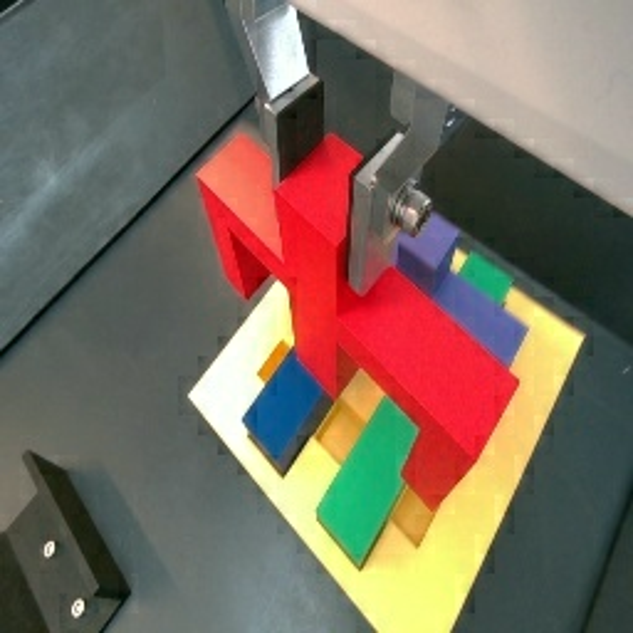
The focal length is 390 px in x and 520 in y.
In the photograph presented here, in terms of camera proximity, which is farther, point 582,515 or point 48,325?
point 48,325

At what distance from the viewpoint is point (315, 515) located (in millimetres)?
276

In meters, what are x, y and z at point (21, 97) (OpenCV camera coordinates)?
(-0.325, -0.185, 0.431)

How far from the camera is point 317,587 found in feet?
1.003

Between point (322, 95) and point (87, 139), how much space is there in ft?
1.399

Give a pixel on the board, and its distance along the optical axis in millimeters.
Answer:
[550,409], 286 millimeters

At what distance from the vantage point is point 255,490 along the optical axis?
341mm

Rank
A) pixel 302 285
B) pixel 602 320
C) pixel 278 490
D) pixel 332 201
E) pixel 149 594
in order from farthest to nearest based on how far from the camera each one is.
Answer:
pixel 602 320 > pixel 149 594 > pixel 278 490 > pixel 302 285 > pixel 332 201

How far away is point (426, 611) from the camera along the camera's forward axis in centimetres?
24.6

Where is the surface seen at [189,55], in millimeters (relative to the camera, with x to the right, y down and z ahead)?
(-159, -259, 508)

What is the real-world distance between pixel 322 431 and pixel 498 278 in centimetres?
16.9

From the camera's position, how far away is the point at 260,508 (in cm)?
33.4

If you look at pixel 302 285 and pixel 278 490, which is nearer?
pixel 302 285

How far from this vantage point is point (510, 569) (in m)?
0.296

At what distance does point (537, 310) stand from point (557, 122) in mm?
299

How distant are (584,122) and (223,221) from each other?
173 mm

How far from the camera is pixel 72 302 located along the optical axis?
44.5 cm

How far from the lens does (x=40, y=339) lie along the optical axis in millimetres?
430
